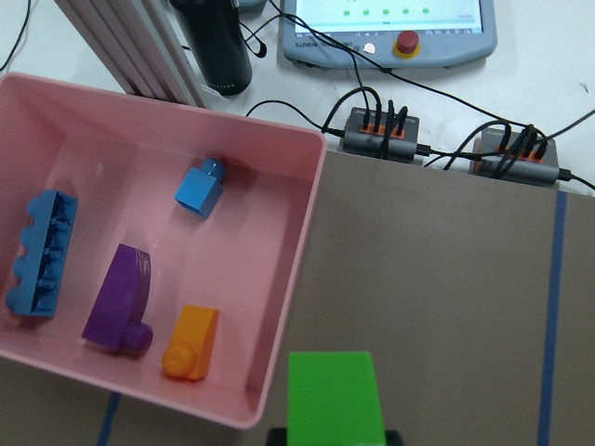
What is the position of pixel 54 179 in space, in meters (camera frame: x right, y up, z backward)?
(-0.278, 0.048, -0.489)

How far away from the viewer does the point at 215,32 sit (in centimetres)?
50.4

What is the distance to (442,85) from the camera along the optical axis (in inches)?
24.22

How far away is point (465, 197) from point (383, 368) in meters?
0.196

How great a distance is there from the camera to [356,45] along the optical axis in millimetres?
606

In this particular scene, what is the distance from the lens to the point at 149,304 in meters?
0.442

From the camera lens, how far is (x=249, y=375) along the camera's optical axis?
0.413 m

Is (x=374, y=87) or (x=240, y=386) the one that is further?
(x=374, y=87)

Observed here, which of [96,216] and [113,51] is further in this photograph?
[96,216]

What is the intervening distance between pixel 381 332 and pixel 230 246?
0.176 m

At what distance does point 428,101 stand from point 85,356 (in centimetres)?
52.6

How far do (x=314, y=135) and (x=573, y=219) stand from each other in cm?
28.7

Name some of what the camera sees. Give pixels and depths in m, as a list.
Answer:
- cube (335,398): 0.153 m
- black bottle (218,45): 0.530 m
- control pendant (391,28): 0.612 m

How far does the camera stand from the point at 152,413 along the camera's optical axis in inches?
16.25

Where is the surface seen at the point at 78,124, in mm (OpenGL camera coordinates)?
(-247, 110, -482)

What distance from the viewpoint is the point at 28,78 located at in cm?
40.8

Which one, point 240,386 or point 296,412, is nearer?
point 296,412

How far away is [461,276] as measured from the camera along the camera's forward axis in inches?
16.96
